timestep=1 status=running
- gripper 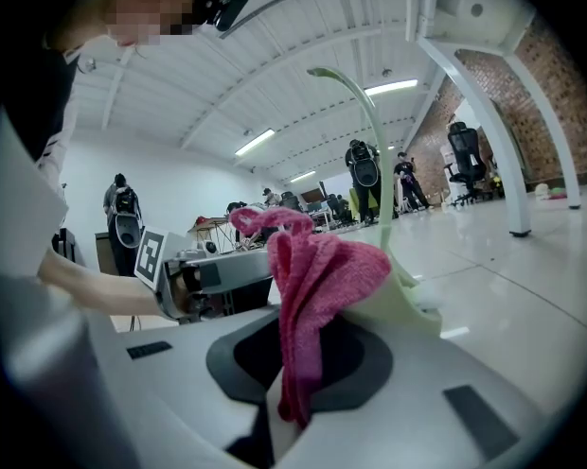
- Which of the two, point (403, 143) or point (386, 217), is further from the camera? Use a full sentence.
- Of point (403, 143) and point (386, 217), the one farther from the camera is point (403, 143).
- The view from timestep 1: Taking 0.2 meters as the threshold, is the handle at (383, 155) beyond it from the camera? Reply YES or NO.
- NO
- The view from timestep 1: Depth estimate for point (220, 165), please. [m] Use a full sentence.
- Measured from the camera, point (220, 165) is 3.72 meters away.
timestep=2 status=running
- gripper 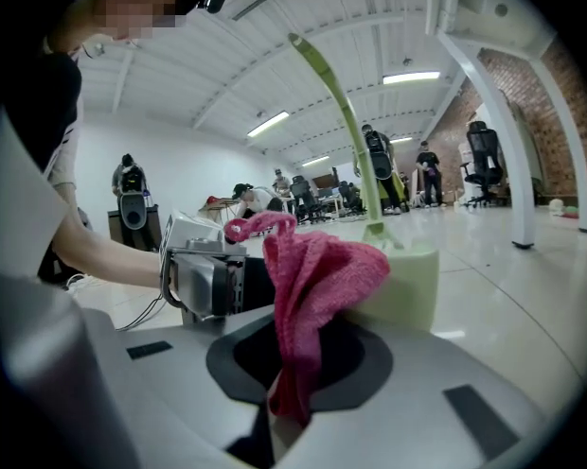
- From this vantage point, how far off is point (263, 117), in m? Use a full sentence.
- By my estimate, point (263, 117) is 3.06 meters from the camera.
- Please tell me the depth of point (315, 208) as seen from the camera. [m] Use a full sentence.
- Point (315, 208) sits 3.53 meters from the camera.
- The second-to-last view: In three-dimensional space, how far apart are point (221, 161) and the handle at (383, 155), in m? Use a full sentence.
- The segment joining point (221, 161) and the handle at (383, 155) has a length of 4.79 meters.
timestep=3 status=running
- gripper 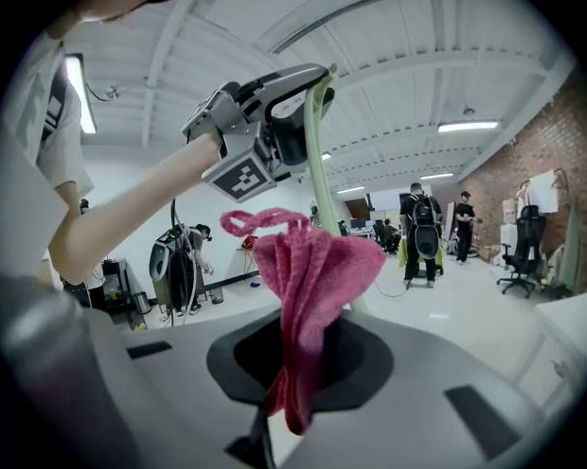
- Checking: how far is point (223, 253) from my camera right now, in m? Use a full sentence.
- Point (223, 253) lies at roughly 2.91 meters from the camera.
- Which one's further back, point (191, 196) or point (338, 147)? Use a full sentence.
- In terms of distance to the camera, between point (191, 196) and point (338, 147) the larger belongs to point (338, 147).
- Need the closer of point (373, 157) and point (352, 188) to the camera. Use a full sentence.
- Depth-wise, of point (373, 157) and point (352, 188), the nearer is point (373, 157).
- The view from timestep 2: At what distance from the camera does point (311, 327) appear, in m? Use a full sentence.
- Relative to the camera, point (311, 327) sits at a depth of 0.07 meters.
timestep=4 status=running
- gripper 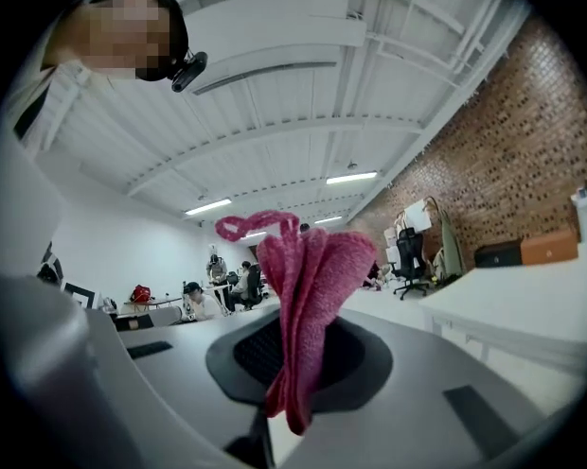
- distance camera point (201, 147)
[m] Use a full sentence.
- The distance from the camera to point (201, 147) comes out to 1.80 meters.
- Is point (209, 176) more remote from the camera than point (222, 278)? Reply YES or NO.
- NO
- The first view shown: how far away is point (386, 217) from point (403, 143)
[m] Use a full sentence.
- Taking depth into account, point (403, 143) and point (386, 217) are 6.88 meters apart.
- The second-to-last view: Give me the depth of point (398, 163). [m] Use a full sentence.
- The distance between the lens and point (398, 163) is 3.62 meters.
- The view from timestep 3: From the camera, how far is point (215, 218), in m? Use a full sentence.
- The depth at point (215, 218) is 2.81 meters.
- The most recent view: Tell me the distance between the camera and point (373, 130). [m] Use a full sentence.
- Point (373, 130) sits 1.99 meters from the camera.
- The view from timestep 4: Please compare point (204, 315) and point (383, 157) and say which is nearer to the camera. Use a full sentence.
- Comparing point (204, 315) with point (383, 157), the nearer to the camera is point (204, 315).
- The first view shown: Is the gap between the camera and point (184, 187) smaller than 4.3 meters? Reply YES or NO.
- YES
